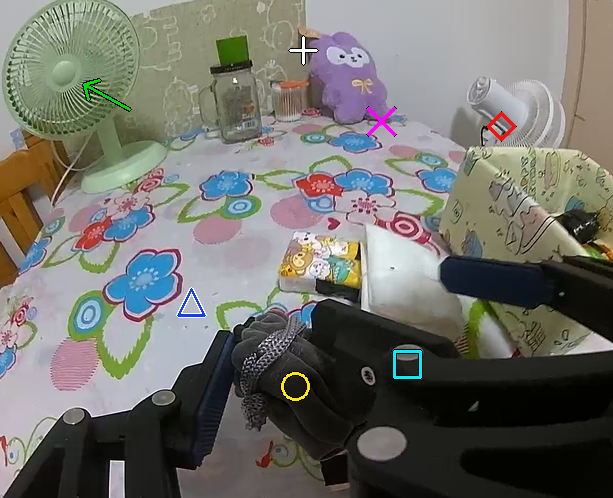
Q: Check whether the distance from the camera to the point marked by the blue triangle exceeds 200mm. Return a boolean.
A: True
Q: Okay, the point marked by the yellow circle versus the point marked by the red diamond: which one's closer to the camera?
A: Of the two, the point marked by the yellow circle and the point marked by the red diamond, the one nearest the camera is the point marked by the yellow circle.
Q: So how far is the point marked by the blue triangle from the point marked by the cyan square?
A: From the point marked by the blue triangle to the point marked by the cyan square it is 221mm.
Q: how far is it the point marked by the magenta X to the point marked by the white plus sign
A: The point marked by the magenta X and the point marked by the white plus sign sit about 231mm from each other.
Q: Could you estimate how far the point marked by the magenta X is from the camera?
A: The camera sees the point marked by the magenta X at a depth of 569mm.
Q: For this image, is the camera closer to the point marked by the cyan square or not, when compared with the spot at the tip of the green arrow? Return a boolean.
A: True
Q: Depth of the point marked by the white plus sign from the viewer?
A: The range from the camera to the point marked by the white plus sign is 578mm.
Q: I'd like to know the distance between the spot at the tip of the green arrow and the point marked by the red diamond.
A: The distance separating the spot at the tip of the green arrow and the point marked by the red diamond is roughly 893mm.
